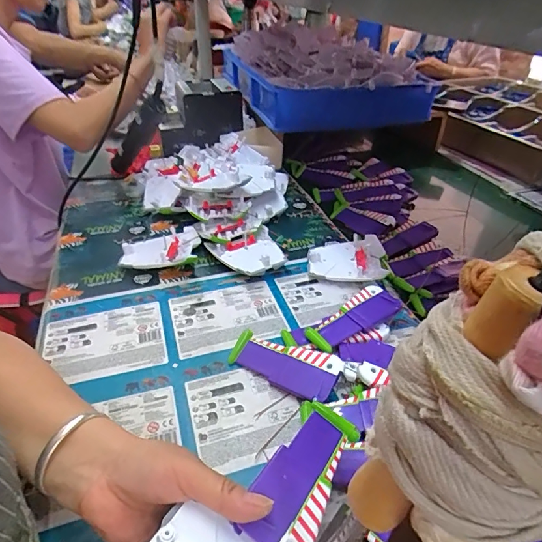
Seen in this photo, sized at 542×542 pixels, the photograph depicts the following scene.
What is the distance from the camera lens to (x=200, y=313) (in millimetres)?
516

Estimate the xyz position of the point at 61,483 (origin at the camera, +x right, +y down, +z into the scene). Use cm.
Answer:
(-13.8, 14.0, 26.9)

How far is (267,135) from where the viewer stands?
888 millimetres

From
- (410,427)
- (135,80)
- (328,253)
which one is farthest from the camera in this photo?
(135,80)

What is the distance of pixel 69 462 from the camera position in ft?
0.898

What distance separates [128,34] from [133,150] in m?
1.586

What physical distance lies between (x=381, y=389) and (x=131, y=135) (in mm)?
584

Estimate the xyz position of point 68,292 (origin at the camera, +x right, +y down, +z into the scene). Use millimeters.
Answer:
(-272, 28, 547)

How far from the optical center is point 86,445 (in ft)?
0.915

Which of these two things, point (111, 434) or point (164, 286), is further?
point (164, 286)

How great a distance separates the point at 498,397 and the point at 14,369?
1.161 ft

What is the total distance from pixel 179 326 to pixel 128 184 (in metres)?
0.438

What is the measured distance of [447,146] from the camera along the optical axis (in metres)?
0.978

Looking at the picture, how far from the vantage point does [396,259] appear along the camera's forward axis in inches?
24.02

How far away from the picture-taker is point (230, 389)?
16.65 inches

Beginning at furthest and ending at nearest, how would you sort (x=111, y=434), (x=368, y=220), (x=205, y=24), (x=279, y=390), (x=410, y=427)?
(x=205, y=24)
(x=368, y=220)
(x=279, y=390)
(x=111, y=434)
(x=410, y=427)

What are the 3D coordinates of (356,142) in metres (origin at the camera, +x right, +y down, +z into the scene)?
(0.211, -0.316, 1.005)

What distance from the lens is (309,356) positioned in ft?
1.401

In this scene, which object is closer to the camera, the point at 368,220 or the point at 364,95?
the point at 368,220

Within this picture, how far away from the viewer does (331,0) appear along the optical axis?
59.4 centimetres

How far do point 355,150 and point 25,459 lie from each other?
93.9 cm

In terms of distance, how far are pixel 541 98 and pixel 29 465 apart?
4.724 feet

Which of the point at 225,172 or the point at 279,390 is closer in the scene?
the point at 279,390
